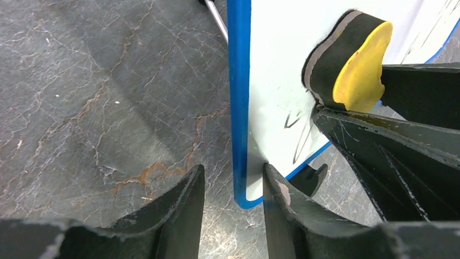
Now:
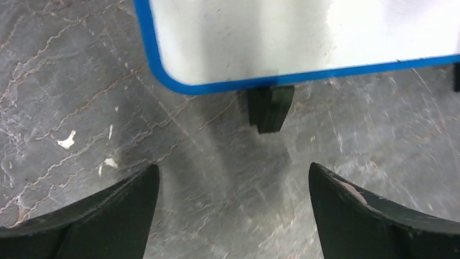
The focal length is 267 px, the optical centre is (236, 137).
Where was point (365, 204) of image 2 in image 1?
on the gripper
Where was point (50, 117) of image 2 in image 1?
out of view
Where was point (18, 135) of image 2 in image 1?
out of view
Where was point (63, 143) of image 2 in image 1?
out of view
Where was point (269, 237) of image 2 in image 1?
out of view
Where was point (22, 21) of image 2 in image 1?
out of view
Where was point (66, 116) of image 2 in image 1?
out of view
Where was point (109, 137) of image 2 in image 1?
out of view
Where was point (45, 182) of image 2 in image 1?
out of view
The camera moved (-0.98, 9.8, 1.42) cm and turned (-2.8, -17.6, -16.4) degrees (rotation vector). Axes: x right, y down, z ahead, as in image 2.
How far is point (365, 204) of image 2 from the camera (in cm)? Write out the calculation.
In image 1: it moves with the camera, so can't triangulate
Depth ≈ 8.8 cm
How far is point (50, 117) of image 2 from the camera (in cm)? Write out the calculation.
In image 1: out of view, so can't triangulate
Depth ≈ 14.1 cm
